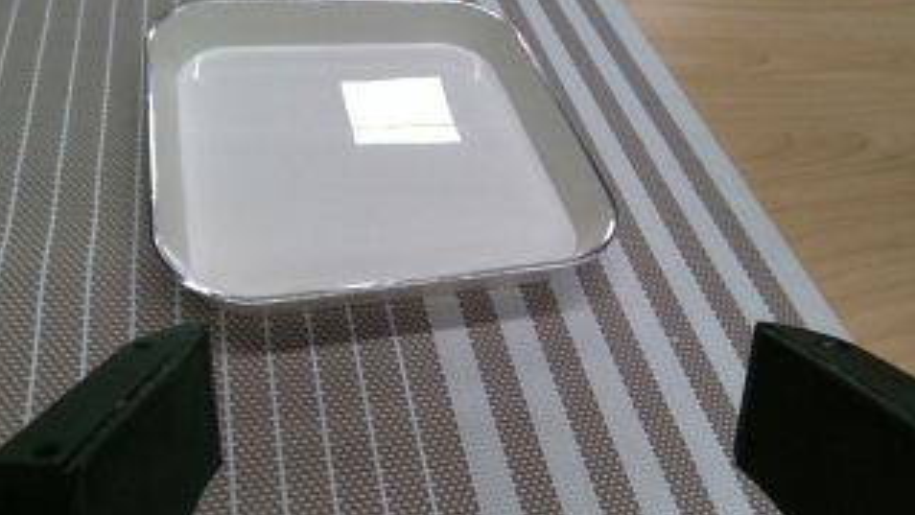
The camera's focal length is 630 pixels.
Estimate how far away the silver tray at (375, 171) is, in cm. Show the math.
Actual size ≈ 15.4 cm
Opposite edges: (152, 155), (583, 147)
Size in pixels = √((583 - 152)² + (155 - 147)²) = 431 px
Depth = focal length · actual size / size in pixels = 630 · 15.4 / 431 = 22.5 cm
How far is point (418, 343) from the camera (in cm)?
19.3
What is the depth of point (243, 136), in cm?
23.2
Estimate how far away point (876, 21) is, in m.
0.37
